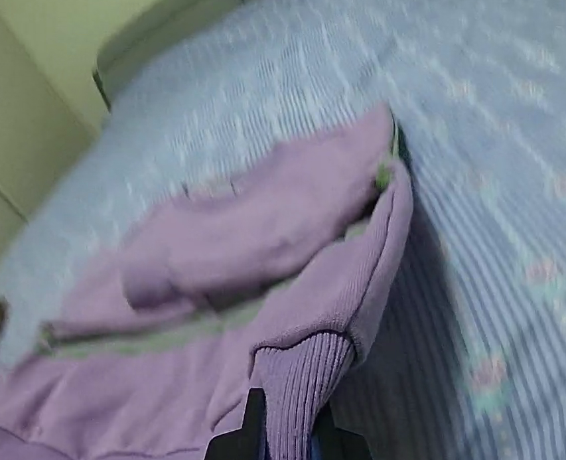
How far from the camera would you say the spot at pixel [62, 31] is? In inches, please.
80.2in

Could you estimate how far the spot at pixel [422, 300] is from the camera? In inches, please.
8.5in

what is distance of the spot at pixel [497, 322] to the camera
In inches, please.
7.3in

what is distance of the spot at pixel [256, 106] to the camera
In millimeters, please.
582mm

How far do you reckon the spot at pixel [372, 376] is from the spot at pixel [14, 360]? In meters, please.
0.512m

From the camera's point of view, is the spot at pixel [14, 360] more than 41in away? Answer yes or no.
no

